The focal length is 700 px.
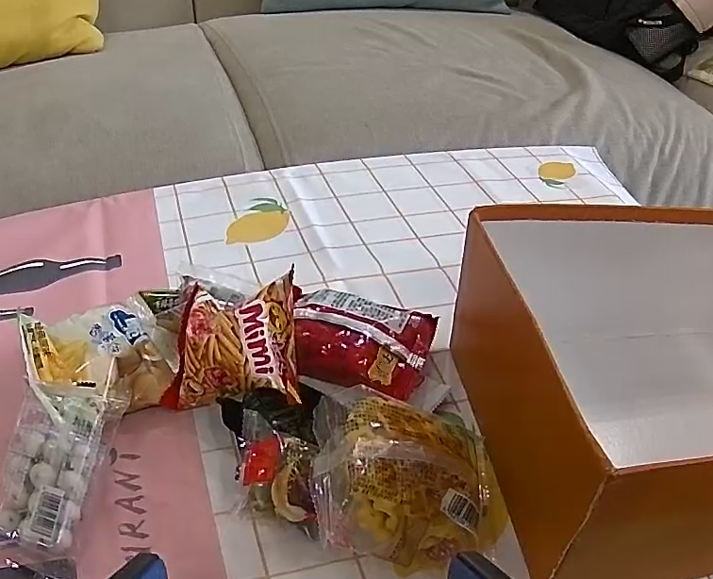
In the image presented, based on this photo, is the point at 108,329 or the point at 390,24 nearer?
the point at 108,329

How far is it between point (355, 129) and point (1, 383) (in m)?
0.498

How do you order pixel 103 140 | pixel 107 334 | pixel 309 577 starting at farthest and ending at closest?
1. pixel 103 140
2. pixel 107 334
3. pixel 309 577

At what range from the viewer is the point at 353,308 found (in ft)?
1.548

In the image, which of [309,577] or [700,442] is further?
[700,442]

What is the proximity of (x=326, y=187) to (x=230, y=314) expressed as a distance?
0.983 ft

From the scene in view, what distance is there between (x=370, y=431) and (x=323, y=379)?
0.107 m

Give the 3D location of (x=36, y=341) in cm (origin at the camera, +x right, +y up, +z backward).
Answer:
(-20.0, -2.8, -40.9)

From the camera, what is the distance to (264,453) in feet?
1.183

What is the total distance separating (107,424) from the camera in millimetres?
397

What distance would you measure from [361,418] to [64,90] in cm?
73.8

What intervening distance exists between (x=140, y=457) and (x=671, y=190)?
80.3cm

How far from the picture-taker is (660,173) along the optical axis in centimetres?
90.2

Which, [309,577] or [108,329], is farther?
[108,329]

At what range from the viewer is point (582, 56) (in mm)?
1044

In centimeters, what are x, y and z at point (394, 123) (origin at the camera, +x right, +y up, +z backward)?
(4.6, 19.8, -81.7)

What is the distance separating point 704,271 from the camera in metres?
0.489

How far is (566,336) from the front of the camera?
1.664 ft

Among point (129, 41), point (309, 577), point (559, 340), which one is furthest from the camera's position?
point (129, 41)

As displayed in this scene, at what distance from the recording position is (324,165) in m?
0.725

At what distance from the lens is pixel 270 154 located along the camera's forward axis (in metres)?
0.781

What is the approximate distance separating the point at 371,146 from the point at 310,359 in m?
0.391

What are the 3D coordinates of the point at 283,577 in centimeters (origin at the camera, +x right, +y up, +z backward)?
(-3.8, -15.1, -34.6)
